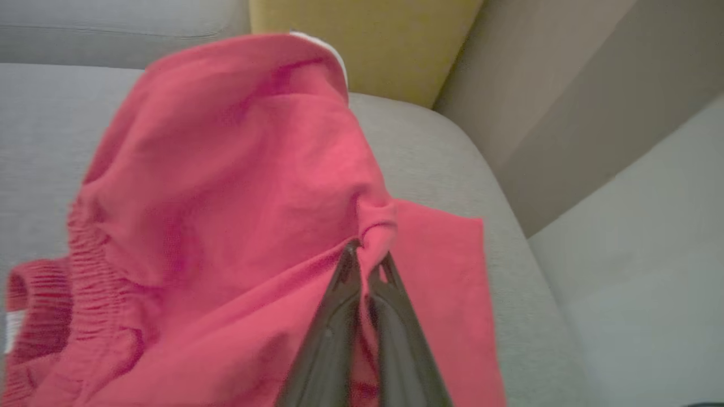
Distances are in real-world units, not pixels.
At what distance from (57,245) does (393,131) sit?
311 mm

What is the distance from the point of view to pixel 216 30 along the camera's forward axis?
43.1 centimetres

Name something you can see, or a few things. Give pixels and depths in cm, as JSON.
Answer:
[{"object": "garment", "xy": [225, 187], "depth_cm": 14.4}]

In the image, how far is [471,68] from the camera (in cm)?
41.9

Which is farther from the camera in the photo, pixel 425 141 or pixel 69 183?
pixel 425 141

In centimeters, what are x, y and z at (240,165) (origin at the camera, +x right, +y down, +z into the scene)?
(-6.3, -3.1, 14.3)

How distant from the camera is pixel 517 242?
0.29 meters

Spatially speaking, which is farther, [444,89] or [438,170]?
[444,89]

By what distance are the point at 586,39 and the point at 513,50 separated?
9.0cm

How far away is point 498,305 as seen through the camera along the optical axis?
233mm

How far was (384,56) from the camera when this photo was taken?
1.276ft

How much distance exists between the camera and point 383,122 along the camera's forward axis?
0.35m

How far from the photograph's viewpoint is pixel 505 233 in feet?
0.94

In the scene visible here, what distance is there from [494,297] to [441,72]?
1.156ft

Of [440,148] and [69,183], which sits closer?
[69,183]

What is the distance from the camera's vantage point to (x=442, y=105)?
0.49 m

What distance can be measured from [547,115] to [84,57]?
2.047ft

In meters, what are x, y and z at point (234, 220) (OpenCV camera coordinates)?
(-0.066, -0.003, 0.144)
